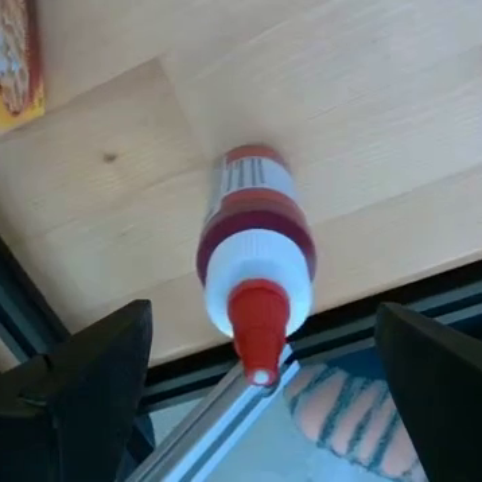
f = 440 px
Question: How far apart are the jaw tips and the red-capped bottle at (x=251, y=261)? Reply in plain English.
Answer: From the fingertips, the distance to the red-capped bottle at (x=251, y=261) comes to 1.7 cm.

